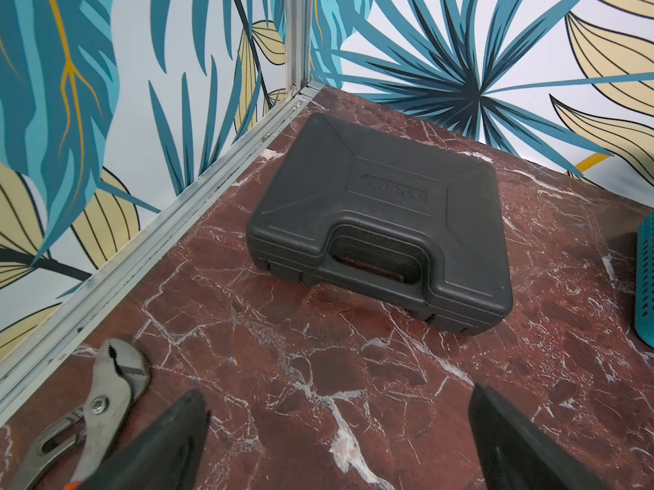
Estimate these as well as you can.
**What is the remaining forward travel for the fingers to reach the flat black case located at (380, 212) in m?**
about 0.175m

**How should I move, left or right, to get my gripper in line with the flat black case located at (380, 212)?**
right

